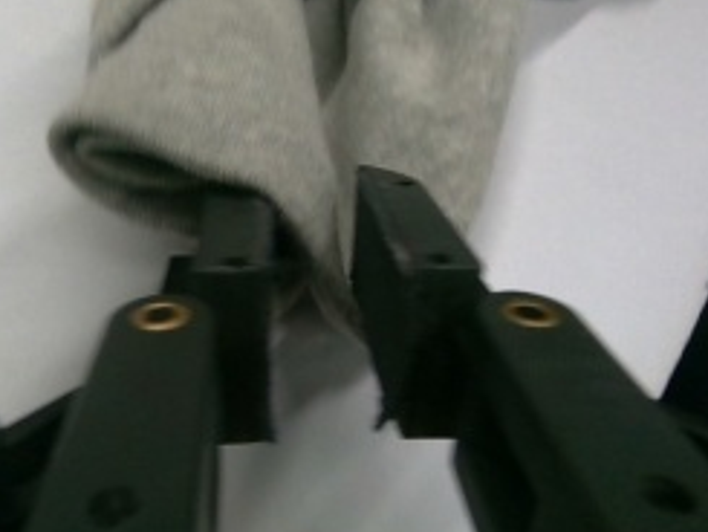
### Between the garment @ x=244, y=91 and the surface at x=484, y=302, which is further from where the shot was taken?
the garment @ x=244, y=91

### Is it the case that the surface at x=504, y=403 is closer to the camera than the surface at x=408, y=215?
yep

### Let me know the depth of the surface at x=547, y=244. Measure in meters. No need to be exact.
0.15 meters

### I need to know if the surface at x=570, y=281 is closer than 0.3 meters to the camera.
yep

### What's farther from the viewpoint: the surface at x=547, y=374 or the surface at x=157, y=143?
the surface at x=157, y=143

